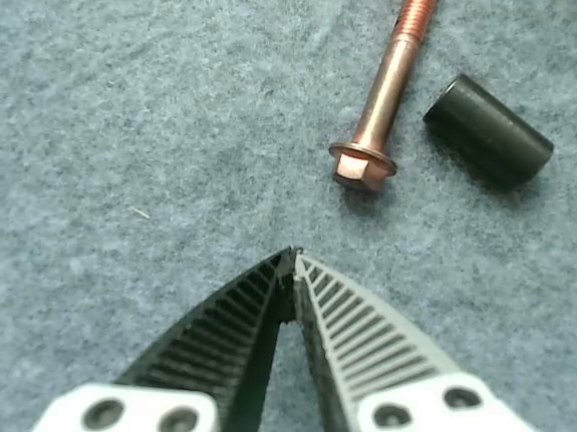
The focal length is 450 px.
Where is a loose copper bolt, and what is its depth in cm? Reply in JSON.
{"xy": [387, 92], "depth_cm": 13.4}
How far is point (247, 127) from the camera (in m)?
0.143
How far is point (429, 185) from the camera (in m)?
0.140
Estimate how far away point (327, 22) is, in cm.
14.6
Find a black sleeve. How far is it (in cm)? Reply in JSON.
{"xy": [490, 131], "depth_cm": 12.7}
